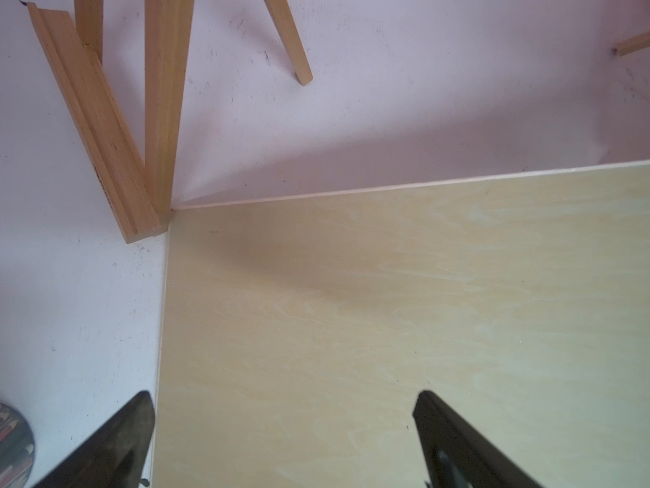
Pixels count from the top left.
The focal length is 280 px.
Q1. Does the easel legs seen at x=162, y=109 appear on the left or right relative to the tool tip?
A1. left

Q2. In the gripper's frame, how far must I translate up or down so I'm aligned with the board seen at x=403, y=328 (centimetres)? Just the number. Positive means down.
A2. 3.6

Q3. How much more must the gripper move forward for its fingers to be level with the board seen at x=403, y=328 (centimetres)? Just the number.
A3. 7.7

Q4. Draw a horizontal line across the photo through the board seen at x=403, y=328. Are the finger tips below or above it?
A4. Below

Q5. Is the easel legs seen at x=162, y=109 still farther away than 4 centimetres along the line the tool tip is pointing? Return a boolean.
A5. True

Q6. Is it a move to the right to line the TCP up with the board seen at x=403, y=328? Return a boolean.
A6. True

